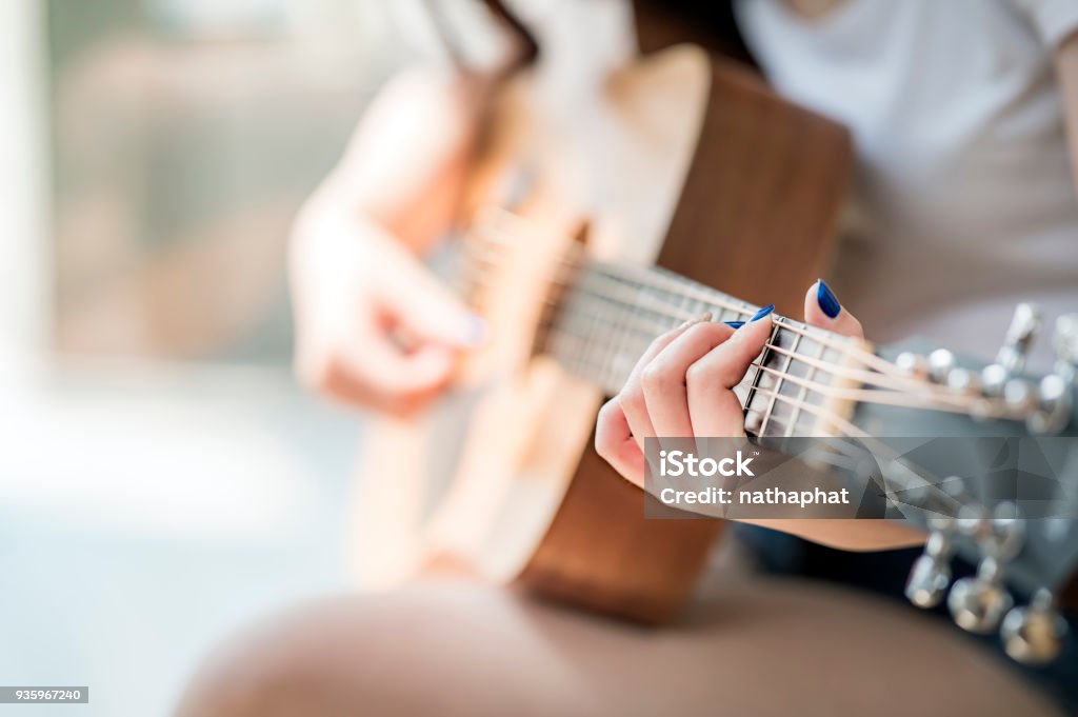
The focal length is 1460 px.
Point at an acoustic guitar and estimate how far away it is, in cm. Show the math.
Position in the image: (534, 395)
Opposite edges: (464, 568), (736, 67)
Size in the image = √((736 - 464)² + (568 - 67)²) = 570 px
Real size ≈ 39.3 cm
Depth = focal length · real size / size in the image = 1460 · 39.3 / 570 = 100.7 cm
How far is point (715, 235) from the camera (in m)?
0.91
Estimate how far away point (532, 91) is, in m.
1.31
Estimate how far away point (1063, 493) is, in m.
0.61
